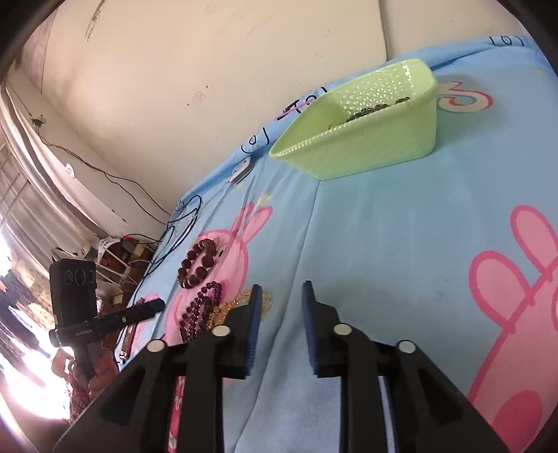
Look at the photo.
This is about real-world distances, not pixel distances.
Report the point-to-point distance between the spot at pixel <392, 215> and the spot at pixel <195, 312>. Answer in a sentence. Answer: The spot at pixel <392, 215> and the spot at pixel <195, 312> sit about 0.217 m from each other.
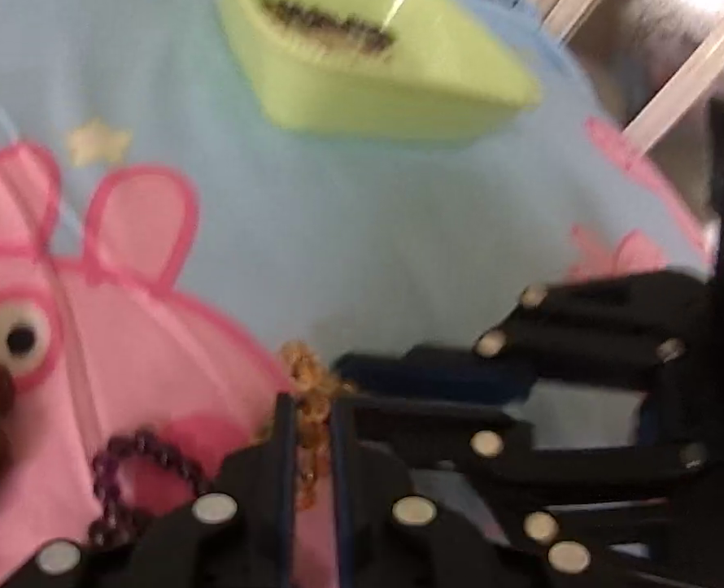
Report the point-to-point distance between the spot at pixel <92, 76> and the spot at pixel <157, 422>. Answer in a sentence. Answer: The spot at pixel <92, 76> and the spot at pixel <157, 422> sit about 0.166 m from each other.
